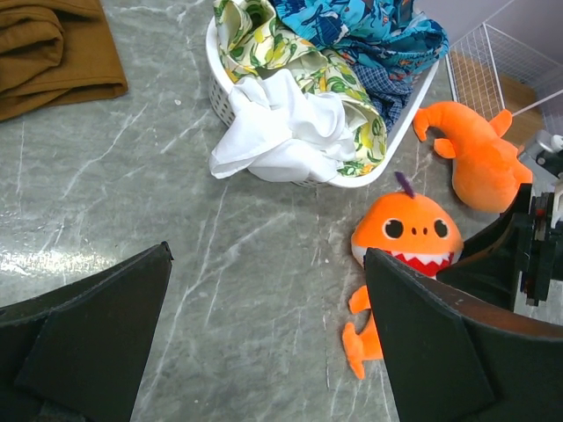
Would the horizontal pixel coordinate of the centre be smaller than that of the orange shark at (405, 224)? Answer in JSON.
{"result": "yes"}
To separate the orange shark at (405, 224) from the gripper, is it good advice to move the orange shark at (405, 224) toward the camera image's left? Answer in JSON.
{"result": "no"}
Is a left pan the correct fix for the brown cloth at (59, 59) being off-centre? Answer in JSON.
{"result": "yes"}
